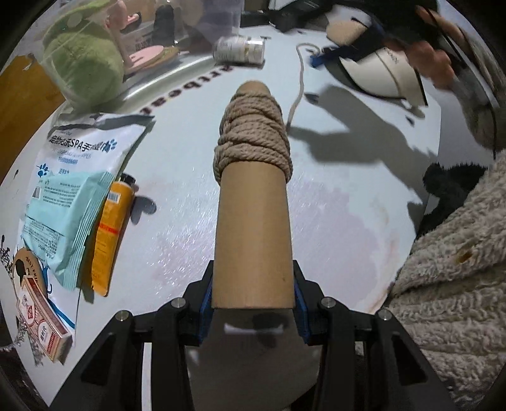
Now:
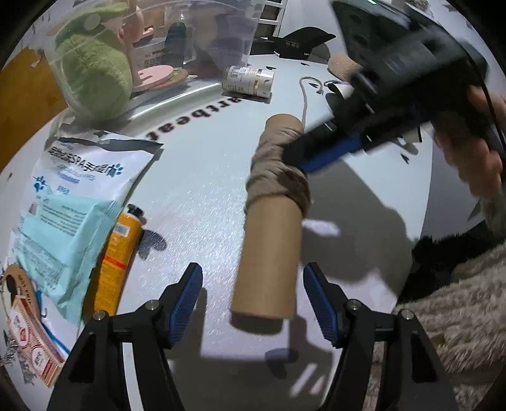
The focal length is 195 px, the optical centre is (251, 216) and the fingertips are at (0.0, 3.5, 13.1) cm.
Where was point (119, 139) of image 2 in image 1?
[112, 118]
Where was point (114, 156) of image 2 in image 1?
[108, 134]
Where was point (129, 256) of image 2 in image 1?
[121, 222]
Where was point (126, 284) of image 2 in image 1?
[120, 249]
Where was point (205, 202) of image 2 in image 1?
[193, 166]
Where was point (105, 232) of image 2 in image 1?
[98, 201]
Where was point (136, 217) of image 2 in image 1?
[127, 184]
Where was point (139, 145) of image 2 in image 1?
[132, 120]
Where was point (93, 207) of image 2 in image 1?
[87, 179]
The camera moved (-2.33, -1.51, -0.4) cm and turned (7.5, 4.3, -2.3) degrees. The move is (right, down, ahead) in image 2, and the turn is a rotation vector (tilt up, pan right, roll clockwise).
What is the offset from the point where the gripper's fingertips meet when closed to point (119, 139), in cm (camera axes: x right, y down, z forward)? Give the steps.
Match in image 1: (112, 118)
Lens distortion: too large to triangulate
Estimated depth ≈ 18.0 cm
Right of the camera ≈ -15.9 cm
Down from the camera ≈ -9.3 cm
From the fingertips = (right, down, depth) − fingertips = (-15.9, -9.3, 18.0) − (0.0, 3.5, 13.1) = (-15.9, -12.8, 4.9) cm
Would closing now pinch that exact spot? no
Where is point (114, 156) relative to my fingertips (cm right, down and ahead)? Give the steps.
Match in image 1: (108, 134)
Lens distortion: too large to triangulate
Estimated depth ≈ 17.4 cm
Right of the camera ≈ -15.8 cm
Down from the camera ≈ -6.9 cm
From the fingertips = (right, down, depth) − fingertips = (-15.8, -6.9, 17.4) − (0.0, 3.5, 13.1) = (-15.8, -10.4, 4.3) cm
Would closing now pinch that exact spot? no
